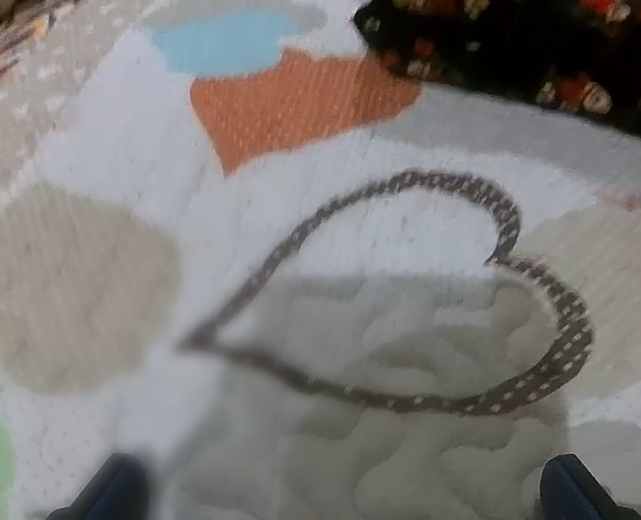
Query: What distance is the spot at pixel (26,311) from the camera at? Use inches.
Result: 6
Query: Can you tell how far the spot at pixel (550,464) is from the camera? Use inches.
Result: 4
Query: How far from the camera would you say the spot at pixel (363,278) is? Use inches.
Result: 6
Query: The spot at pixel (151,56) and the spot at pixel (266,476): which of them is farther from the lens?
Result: spot at pixel (151,56)
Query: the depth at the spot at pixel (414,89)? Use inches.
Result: 9
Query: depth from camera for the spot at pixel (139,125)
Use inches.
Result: 8
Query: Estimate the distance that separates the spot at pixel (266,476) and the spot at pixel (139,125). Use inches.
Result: 7
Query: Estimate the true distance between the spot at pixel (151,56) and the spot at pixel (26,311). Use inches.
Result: 7
